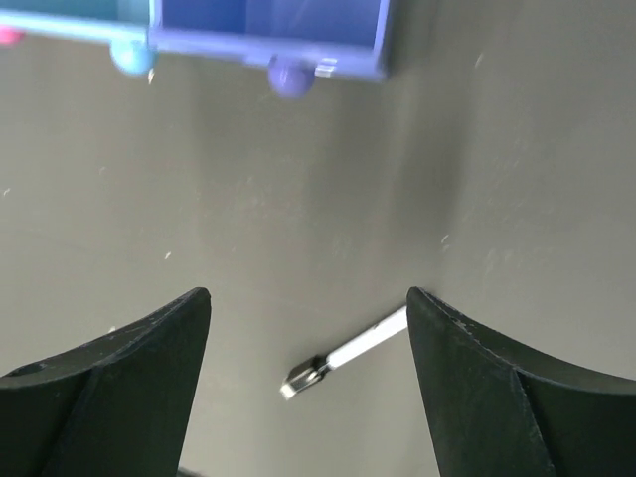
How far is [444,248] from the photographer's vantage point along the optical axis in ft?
0.662

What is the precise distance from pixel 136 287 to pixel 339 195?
160 millimetres

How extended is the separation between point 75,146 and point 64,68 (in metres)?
0.045

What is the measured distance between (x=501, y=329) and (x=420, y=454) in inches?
4.15

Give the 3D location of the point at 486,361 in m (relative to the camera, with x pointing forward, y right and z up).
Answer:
(0.081, 0.035, -0.025)

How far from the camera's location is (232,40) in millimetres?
123

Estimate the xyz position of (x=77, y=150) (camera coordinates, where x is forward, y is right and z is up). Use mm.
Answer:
(243, -152, 58)

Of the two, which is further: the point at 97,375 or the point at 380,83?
the point at 380,83

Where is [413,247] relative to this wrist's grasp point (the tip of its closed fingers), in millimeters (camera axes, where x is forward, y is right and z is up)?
(57, 54, 17)

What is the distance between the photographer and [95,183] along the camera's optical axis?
247 mm

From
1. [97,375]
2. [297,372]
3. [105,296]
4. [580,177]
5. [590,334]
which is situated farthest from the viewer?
[105,296]

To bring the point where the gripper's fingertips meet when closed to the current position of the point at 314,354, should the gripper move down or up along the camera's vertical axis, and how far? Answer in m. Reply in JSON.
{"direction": "down", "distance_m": 0.051}

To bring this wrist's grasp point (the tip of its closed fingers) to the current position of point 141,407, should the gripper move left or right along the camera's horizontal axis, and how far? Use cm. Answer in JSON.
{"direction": "left", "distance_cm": 3.7}

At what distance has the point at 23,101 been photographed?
24.1 cm

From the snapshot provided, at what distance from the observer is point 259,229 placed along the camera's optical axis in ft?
0.743

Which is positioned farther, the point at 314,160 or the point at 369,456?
the point at 369,456

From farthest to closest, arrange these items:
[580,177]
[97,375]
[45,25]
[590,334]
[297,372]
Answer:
[297,372] > [590,334] > [580,177] > [45,25] > [97,375]

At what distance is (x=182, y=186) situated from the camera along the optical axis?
23.1cm

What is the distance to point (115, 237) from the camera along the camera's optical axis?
25.8cm

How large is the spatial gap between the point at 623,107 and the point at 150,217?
0.252m

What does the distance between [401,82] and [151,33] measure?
109mm

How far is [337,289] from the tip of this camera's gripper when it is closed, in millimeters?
79

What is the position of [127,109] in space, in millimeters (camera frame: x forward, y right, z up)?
(224, -110, 77)

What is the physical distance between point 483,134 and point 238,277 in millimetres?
158

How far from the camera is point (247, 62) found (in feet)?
0.645

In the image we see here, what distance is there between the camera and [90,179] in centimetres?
24.8

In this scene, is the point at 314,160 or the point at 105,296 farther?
the point at 105,296
